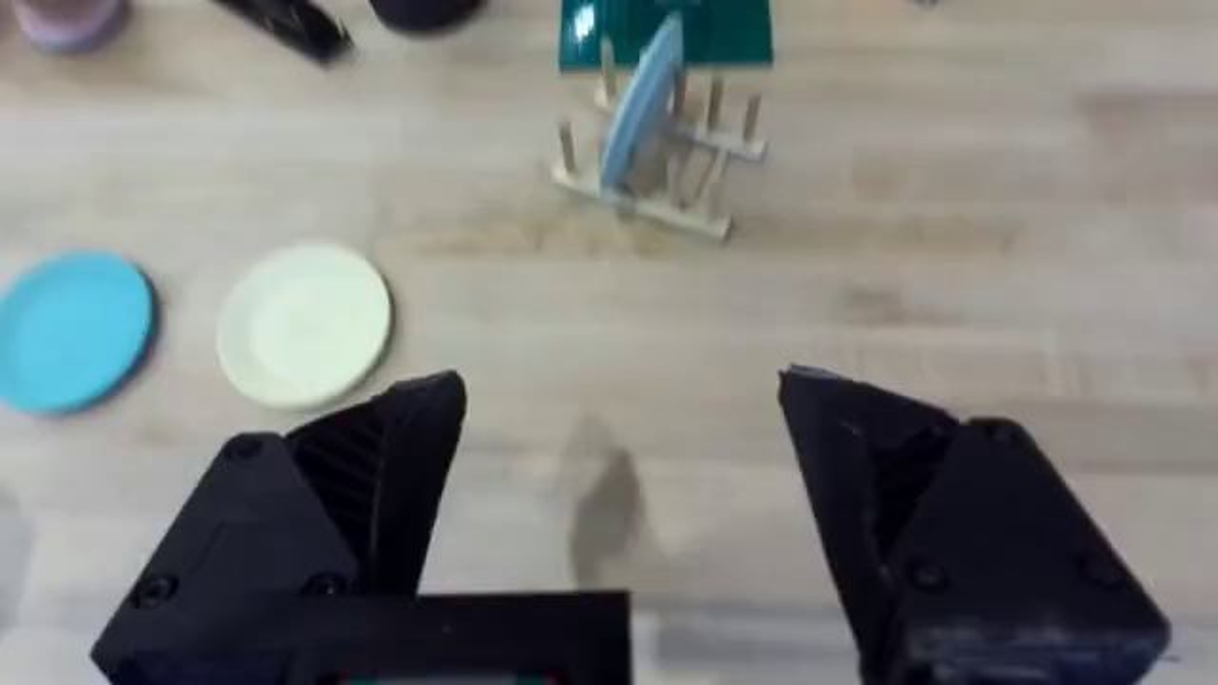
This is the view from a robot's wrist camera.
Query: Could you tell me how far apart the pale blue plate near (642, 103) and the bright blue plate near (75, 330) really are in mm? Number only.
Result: 406
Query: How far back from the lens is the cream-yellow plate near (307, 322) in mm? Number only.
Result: 461
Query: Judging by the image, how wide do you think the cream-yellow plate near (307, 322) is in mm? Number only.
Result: 117
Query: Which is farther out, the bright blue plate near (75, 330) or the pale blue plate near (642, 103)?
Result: bright blue plate
